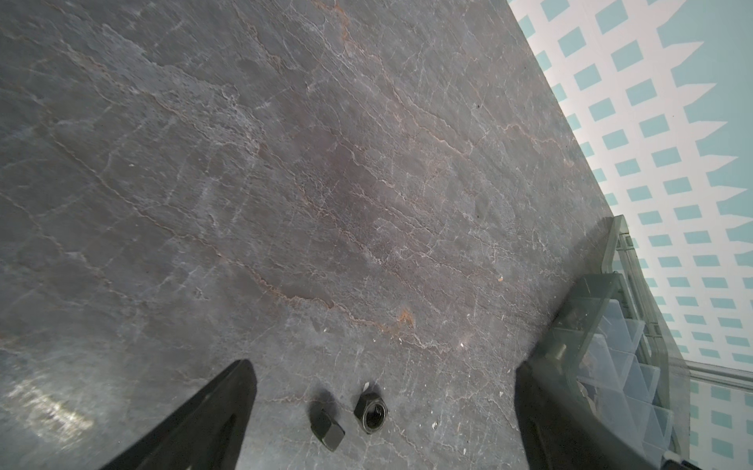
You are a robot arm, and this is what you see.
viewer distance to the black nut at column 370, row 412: 19.4 cm.
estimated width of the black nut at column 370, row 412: 2.1 cm.
